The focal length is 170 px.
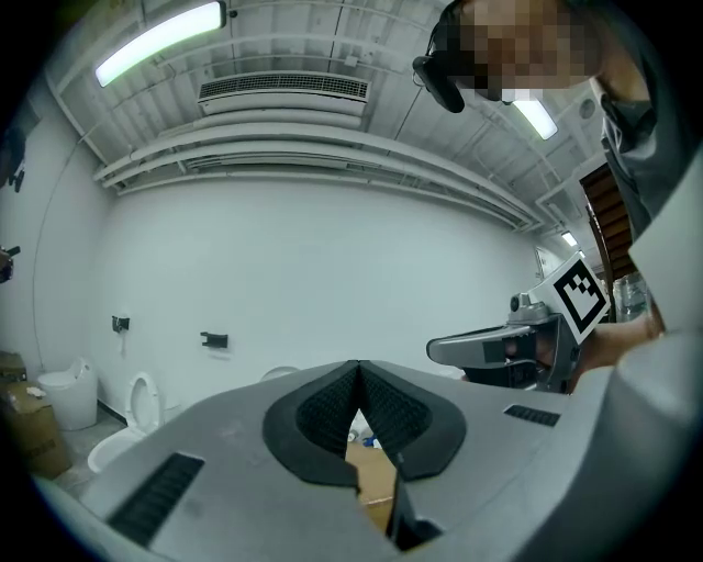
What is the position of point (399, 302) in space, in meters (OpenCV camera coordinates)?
(0.367, 0.180, 1.303)

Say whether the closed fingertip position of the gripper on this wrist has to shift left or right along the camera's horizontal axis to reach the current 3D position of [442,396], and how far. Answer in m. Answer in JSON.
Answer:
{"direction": "right", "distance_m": 0.026}

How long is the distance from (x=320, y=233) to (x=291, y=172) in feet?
2.057

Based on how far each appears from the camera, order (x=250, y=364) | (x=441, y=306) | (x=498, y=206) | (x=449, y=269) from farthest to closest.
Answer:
(x=498, y=206)
(x=449, y=269)
(x=441, y=306)
(x=250, y=364)

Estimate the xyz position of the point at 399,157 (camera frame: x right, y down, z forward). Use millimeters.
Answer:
(456, -1231, 1410)

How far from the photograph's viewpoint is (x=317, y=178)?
132.2cm

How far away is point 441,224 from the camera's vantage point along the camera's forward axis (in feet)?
5.460

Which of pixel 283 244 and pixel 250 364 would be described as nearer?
pixel 250 364

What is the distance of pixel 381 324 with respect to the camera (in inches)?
48.07

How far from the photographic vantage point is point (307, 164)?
1.313 m

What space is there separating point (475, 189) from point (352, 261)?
1.610m

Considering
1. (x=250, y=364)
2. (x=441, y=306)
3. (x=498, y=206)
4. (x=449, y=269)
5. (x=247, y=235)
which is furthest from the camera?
(x=498, y=206)

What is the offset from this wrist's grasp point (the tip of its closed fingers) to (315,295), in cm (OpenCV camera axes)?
(-27.7, 5.8, 104.7)

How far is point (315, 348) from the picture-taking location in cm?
106.6

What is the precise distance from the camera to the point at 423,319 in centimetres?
131.8

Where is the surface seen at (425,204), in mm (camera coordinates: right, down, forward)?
(806, -848, 1683)

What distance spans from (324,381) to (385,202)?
1.706m

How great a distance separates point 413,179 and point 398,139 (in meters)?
0.438

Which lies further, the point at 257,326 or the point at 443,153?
the point at 443,153

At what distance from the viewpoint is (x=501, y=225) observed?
2099 millimetres

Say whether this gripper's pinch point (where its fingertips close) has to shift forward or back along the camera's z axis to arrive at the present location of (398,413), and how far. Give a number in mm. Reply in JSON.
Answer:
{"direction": "back", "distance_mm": 48}

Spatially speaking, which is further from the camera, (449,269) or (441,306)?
(449,269)

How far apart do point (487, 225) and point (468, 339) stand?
271.2 cm

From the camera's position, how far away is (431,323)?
4.363 ft

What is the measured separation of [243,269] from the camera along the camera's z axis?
1069 millimetres

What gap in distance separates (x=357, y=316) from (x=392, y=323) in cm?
28.7

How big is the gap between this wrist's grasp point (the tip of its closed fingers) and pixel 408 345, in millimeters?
1283
